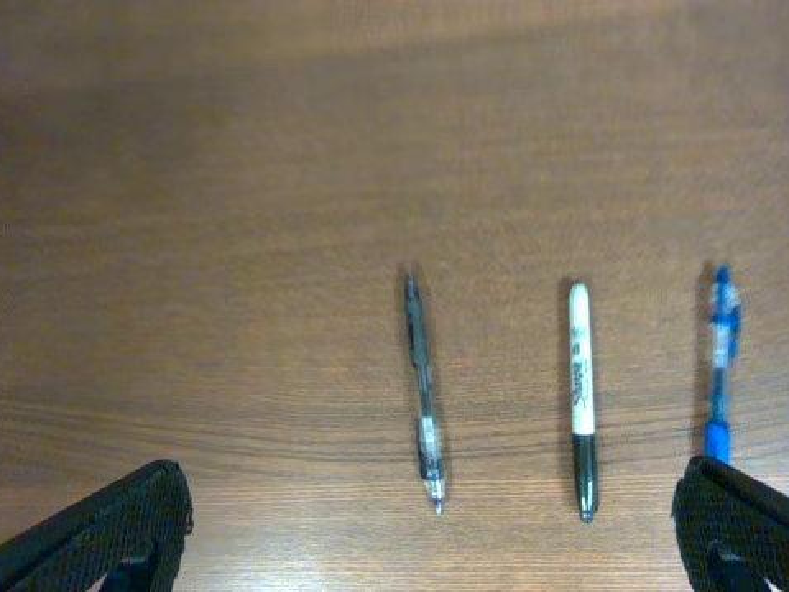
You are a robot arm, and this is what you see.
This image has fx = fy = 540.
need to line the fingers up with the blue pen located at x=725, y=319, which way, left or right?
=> Right, no doubt.
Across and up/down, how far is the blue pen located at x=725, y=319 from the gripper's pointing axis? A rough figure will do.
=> Move 16 centimetres right and 7 centimetres down.
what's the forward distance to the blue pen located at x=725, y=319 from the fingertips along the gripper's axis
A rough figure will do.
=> About 20 centimetres, forward only.
